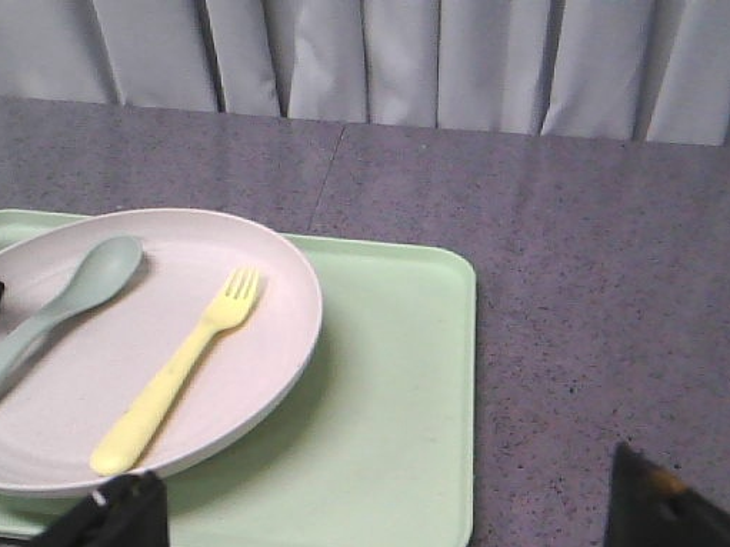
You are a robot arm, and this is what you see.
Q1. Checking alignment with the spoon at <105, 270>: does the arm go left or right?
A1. left

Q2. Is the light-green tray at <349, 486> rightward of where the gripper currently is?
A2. No.

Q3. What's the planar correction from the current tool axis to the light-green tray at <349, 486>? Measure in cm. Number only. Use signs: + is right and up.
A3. (-1.4, -12.9)

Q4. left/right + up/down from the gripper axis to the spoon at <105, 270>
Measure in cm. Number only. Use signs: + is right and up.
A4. (-17.9, -5.8)

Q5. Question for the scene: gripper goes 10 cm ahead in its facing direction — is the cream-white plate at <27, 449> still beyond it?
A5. Yes.

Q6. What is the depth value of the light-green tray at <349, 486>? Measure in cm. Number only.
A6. 35.5

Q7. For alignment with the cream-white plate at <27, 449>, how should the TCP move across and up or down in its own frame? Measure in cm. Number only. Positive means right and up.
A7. (-18.2, -11.8)

